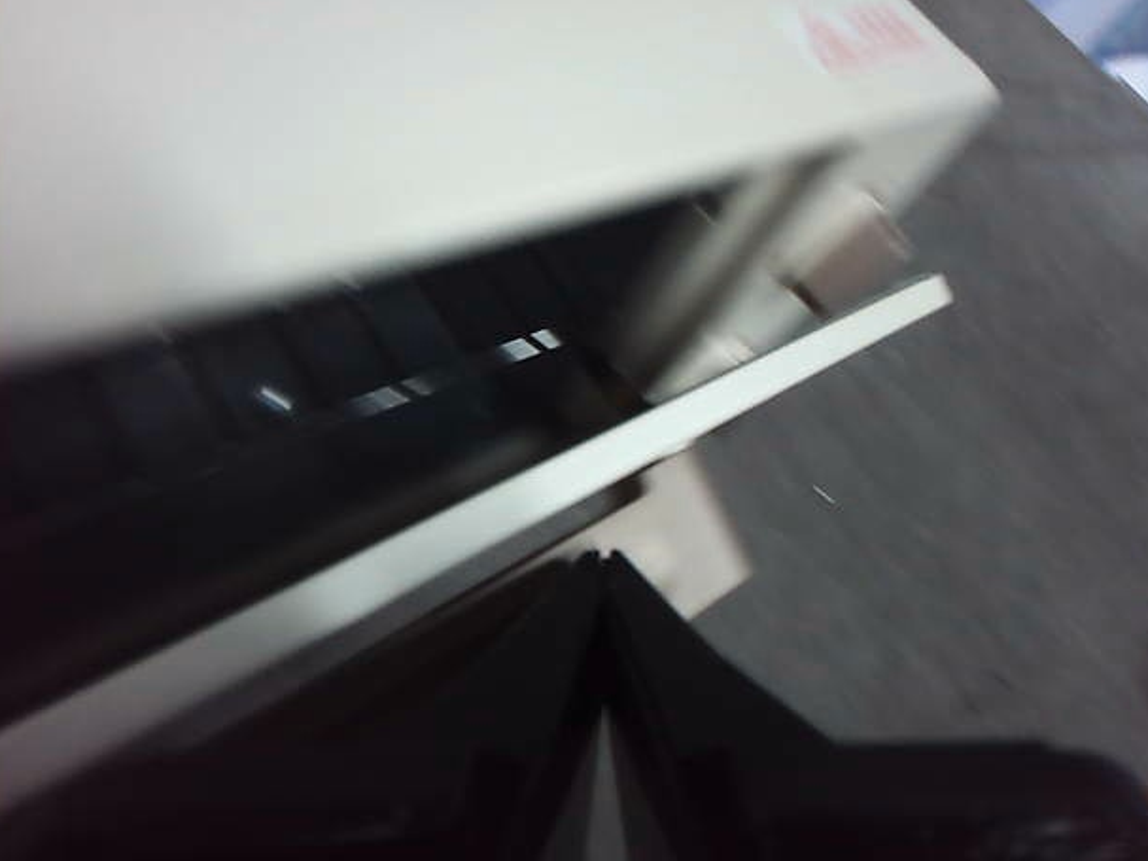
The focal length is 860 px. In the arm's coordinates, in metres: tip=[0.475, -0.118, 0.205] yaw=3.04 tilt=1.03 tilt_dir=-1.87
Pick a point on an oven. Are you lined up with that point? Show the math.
Oven: pixel (454, 125)
Going straight down, the gripper lands at: (424, 850)
Offset right in the picture ≈ -0.033 m (measured in the arm's xy plane; from this camera angle, the point appears right of the landing spot)
Offset up in the picture ≈ 0.069 m
Picture right, in the arm's axes = (cos(yaw), sin(yaw)) = (cos(3.04), sin(3.04)) = (-0.995, 0.101)
Picture up, in the arm's axes = (-sin(yaw), cos(yaw)) = (-0.101, -0.995)
Move = offset right × picture right + offset up × picture up = -0.033 × (-0.995, 0.101) + 0.069 × (-0.101, -0.995) = (0.026, -0.072) m
Target = tip + move = (0.475, -0.118) + (0.026, -0.072) = (0.501, -0.190) m
Length of the move = √(0.026² + (-0.072)²) = 0.077 m
Lined up (within 0.02 m)? 0.077 ≥ 0.02, so no
